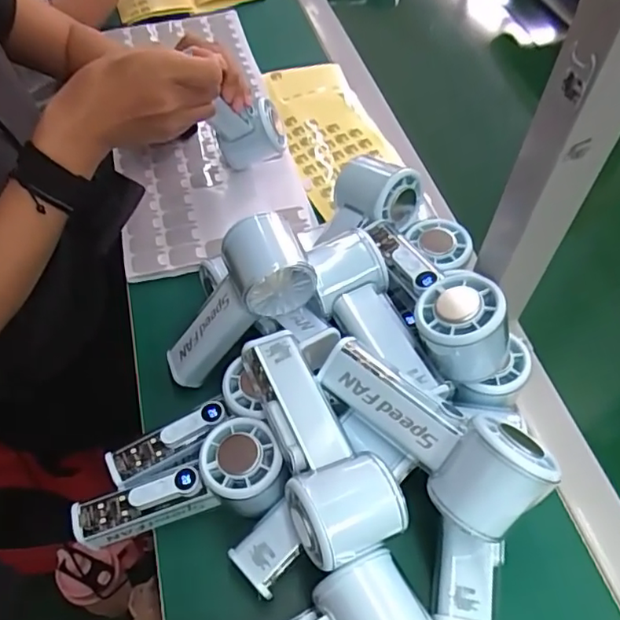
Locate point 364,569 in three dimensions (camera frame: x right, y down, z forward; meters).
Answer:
(0.033, 0.157, 0.338)

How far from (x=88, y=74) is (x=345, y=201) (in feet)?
0.755

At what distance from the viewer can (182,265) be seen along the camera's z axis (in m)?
0.554

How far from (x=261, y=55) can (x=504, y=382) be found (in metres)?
0.890

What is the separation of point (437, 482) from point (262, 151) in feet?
1.338

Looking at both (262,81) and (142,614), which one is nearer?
(262,81)

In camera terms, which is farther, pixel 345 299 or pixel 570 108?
pixel 345 299

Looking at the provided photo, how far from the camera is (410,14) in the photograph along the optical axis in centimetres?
101.6

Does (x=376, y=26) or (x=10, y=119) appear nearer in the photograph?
(x=10, y=119)

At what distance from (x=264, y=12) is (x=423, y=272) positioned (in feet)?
2.417

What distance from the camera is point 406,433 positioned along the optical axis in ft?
1.203

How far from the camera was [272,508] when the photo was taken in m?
0.392

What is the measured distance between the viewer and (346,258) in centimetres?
45.0

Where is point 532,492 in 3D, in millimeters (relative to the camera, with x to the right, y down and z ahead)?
(129, 107, 341)

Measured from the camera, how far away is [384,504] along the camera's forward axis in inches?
13.47

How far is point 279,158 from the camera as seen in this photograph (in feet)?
2.131

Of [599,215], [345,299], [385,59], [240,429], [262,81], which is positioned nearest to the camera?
[240,429]

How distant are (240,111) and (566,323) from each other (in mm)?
893

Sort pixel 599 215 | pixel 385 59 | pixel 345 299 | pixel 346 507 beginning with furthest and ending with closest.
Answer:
1. pixel 385 59
2. pixel 599 215
3. pixel 345 299
4. pixel 346 507

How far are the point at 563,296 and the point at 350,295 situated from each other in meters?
0.861

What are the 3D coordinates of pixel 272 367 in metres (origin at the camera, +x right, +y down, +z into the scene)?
(-0.026, 0.039, 0.386)

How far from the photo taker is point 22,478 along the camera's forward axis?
30.82 inches

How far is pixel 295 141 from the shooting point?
69.1 cm
